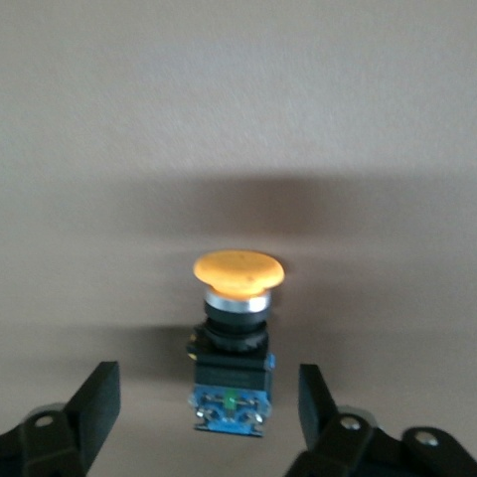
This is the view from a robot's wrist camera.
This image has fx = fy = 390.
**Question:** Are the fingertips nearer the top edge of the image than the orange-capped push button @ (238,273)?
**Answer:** Nope.

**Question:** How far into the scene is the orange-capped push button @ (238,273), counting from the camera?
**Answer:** 0.160 m.

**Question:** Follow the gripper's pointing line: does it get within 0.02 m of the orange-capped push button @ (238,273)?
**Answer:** Nope.

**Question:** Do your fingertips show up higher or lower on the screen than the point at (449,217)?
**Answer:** Lower.

